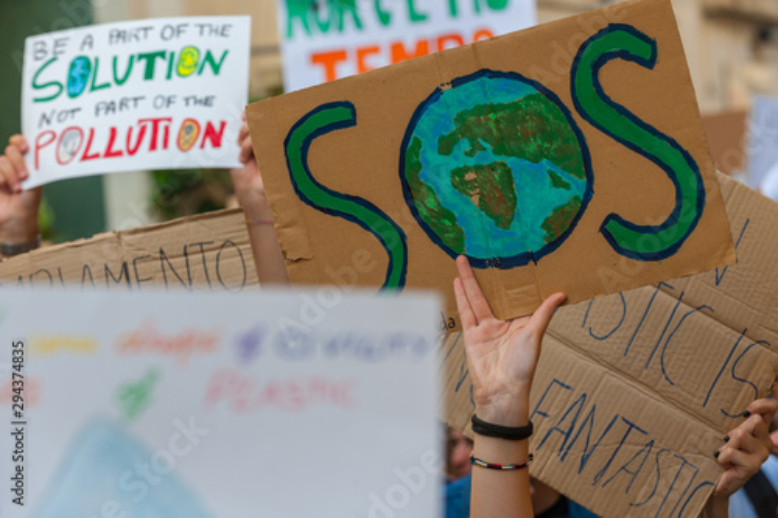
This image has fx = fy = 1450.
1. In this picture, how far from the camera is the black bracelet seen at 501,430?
1.61 m
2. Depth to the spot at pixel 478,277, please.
1.70 m
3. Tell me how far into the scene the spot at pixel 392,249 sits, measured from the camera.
1.71 m
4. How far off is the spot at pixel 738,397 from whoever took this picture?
1.82 m
